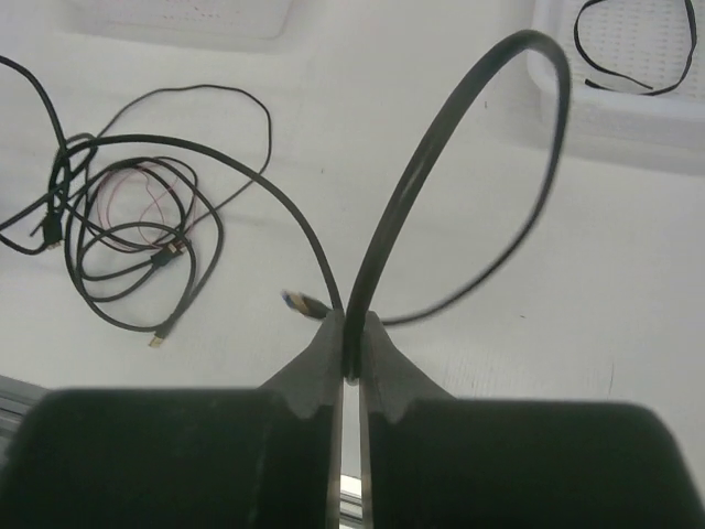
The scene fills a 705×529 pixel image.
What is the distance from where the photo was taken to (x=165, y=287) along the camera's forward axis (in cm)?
48.1

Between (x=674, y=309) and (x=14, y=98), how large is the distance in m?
0.85

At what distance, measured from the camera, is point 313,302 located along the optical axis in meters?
0.46

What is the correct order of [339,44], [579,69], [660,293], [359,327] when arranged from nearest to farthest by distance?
[359,327] → [660,293] → [579,69] → [339,44]

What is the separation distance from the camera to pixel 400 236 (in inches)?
18.57

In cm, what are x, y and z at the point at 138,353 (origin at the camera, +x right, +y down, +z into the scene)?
(-23.9, 9.9, 46.0)

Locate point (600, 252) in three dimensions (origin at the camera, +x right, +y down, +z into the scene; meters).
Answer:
(0.252, -0.009, 0.447)

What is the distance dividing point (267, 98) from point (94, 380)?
1.265 feet

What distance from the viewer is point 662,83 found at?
493 millimetres

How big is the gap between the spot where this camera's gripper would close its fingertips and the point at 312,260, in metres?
0.33

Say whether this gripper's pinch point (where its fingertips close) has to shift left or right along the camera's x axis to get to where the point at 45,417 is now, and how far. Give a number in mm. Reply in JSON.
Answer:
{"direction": "left", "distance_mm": 23}

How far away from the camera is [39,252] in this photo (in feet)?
1.67

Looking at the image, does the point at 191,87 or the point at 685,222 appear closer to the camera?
the point at 685,222

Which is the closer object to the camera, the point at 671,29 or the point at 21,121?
the point at 671,29

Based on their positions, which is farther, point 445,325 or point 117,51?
point 117,51

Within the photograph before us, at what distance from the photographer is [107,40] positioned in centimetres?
59.8

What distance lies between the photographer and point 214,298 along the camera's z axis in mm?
471

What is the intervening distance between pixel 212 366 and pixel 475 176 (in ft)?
1.16

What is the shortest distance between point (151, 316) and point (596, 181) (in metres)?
0.51

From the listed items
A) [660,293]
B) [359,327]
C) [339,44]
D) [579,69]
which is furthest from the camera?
[339,44]

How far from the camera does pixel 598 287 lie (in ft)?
1.44

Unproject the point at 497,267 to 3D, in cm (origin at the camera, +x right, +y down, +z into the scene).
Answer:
(14.5, 0.5, 45.2)

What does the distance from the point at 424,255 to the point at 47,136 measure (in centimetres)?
51.5

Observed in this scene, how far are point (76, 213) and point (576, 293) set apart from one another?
0.58 metres

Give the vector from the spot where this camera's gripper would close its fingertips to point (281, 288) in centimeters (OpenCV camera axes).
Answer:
(-8.3, 1.0, 31.8)

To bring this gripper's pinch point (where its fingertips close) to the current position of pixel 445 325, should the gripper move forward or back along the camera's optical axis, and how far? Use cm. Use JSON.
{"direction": "forward", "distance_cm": 28.8}

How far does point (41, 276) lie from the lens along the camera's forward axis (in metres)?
0.50
